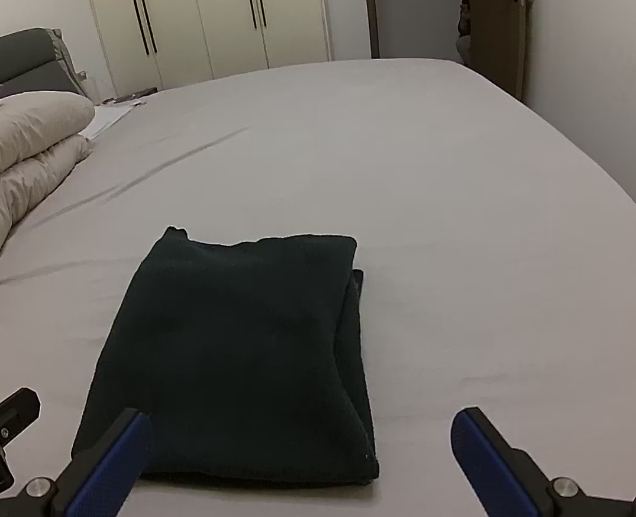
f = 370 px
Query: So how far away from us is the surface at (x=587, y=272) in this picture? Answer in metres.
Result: 0.345
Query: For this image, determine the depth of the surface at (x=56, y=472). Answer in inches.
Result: 8.7
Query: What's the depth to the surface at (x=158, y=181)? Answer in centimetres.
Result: 66.7
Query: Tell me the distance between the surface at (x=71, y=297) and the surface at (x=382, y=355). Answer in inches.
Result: 16.3
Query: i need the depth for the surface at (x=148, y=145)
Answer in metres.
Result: 0.889
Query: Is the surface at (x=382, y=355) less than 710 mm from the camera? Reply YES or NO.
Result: YES
